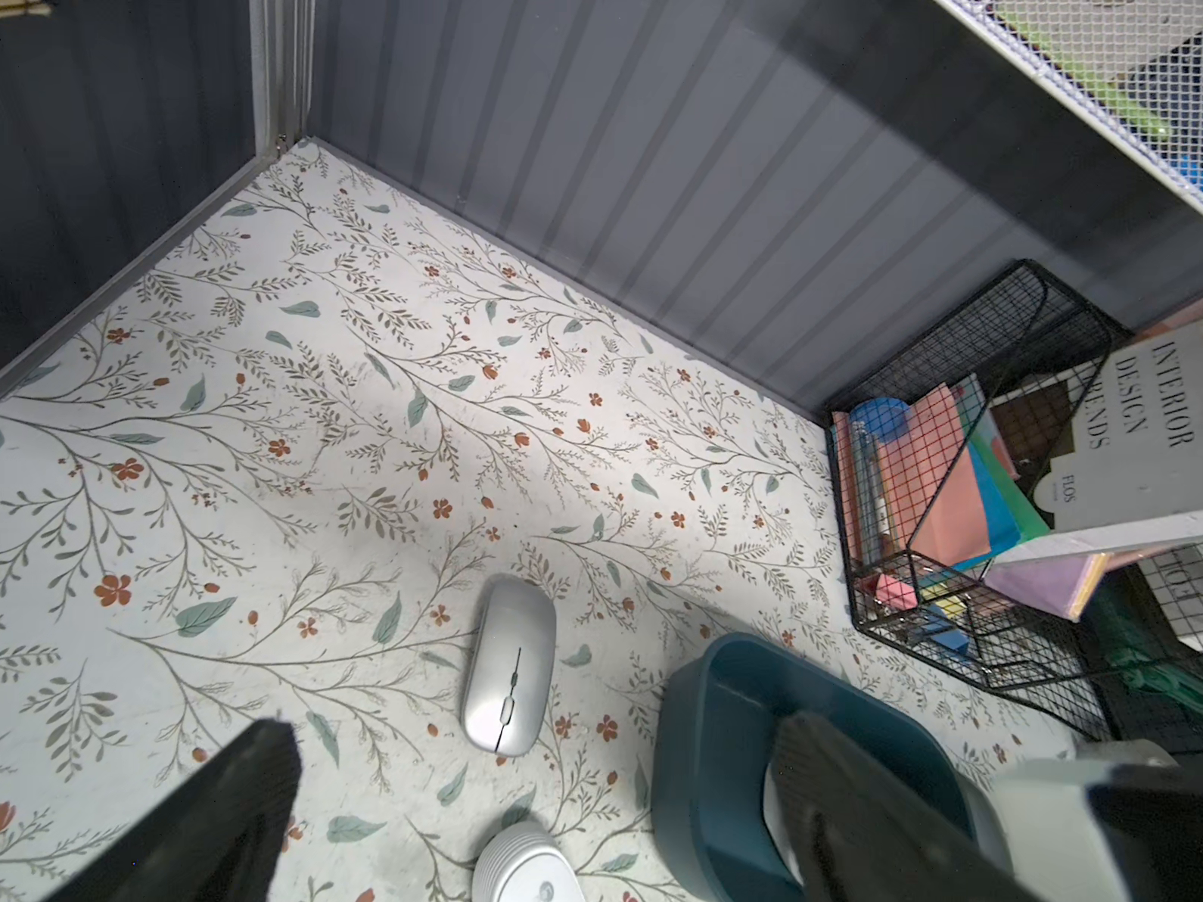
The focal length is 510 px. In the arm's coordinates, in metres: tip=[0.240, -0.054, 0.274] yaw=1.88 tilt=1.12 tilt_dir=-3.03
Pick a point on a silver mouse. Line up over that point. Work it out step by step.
Silver mouse: pixel (508, 662)
Where the gripper would land: (359, 806)
Error right in the picture ≈ 0.081 m
Error up in the picture ≈ 0.076 m
Picture right, in the arm's axes = (cos(yaw), sin(yaw)) = (cos(1.88), sin(1.88)) = (-0.304, 0.953)
Picture up, in the arm's axes = (-sin(yaw), cos(yaw)) = (-0.953, -0.304)
Move = error right × picture right + error up × picture up = 0.081 × (-0.304, 0.953) + 0.076 × (-0.953, -0.304) = (-0.097, 0.054) m
Target = tip + move = (0.240, -0.054) + (-0.097, 0.054) = (0.143, 0.000) m
Distance to move = √((-0.097)² + 0.054²) = 0.111 m
Lined up already (within 0.02 m)? 0.111 ≥ 0.02, so no
